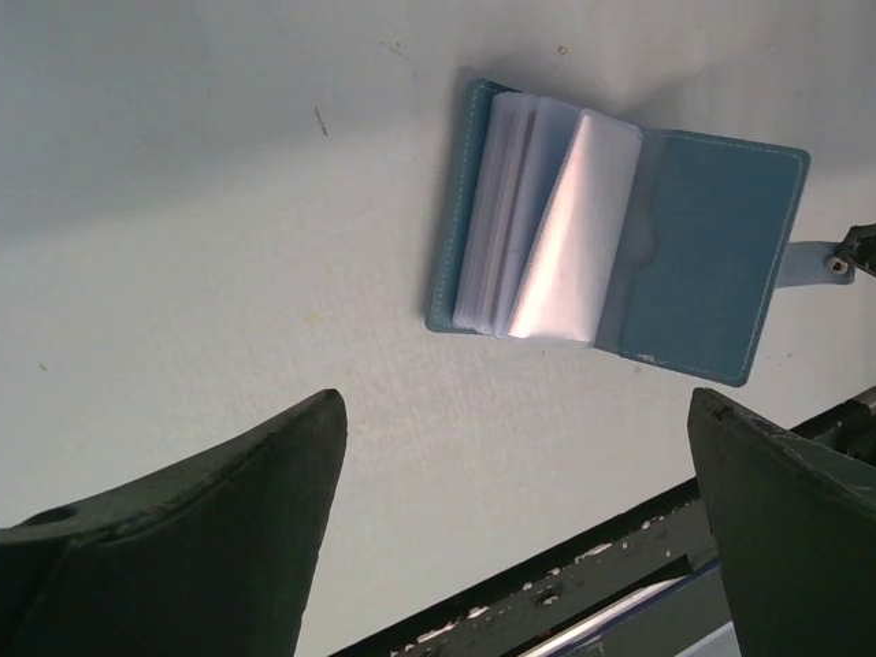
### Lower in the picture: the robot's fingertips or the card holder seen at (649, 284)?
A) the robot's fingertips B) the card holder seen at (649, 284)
A

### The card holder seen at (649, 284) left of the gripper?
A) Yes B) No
B

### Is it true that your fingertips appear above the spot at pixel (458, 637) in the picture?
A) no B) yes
B

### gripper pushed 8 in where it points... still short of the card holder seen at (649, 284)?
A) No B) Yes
A

